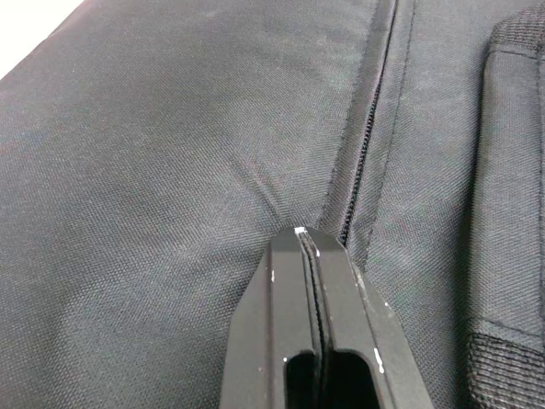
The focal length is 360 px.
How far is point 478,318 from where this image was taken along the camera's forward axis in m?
0.082

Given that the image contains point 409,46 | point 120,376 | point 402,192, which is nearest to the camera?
point 120,376

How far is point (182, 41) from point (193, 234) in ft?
0.306

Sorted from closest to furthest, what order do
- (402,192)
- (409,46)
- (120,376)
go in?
(120,376), (402,192), (409,46)

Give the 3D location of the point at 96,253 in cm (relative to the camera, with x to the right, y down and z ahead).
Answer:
(-4.6, 1.3, 9.3)

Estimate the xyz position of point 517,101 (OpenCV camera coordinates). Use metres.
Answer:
(0.082, -0.035, 0.122)

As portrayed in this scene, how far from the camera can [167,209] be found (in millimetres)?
101

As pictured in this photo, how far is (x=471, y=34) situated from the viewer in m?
0.152

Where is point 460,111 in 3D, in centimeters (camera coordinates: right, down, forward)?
(6.5, -3.2, 12.5)

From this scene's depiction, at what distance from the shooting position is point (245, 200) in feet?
0.343

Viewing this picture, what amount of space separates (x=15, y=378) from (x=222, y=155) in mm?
76

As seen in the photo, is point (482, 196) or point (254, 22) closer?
point (482, 196)

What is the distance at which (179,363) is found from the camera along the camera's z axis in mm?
79

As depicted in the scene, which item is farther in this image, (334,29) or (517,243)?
(334,29)

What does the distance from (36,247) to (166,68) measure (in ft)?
0.264

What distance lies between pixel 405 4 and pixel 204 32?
90mm

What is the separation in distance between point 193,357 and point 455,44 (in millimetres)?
152

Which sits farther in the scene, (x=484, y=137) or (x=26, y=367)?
(x=484, y=137)

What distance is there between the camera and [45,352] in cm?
8.1

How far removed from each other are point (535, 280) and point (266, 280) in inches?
2.54

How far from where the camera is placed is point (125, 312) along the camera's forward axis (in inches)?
3.35

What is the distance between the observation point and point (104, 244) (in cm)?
9.5

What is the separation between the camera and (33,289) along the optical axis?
90 millimetres
